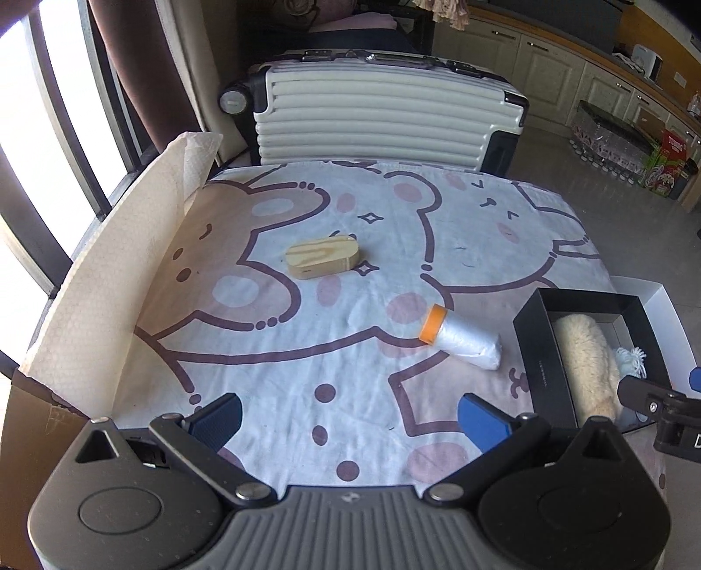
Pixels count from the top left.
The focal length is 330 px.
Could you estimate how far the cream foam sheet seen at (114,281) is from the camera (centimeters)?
Somewhere near 29.0 centimeters.
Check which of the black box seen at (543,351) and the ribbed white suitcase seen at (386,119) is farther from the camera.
The ribbed white suitcase is the more distant one.
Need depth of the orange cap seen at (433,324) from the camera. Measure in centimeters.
32.0 centimeters from the camera.
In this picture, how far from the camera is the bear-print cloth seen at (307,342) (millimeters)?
Looks like 351 millimeters.
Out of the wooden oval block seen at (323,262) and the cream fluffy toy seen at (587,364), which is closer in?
The cream fluffy toy is closest.
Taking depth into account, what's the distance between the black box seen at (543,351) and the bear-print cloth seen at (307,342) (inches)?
Best guess: 10.0 inches.
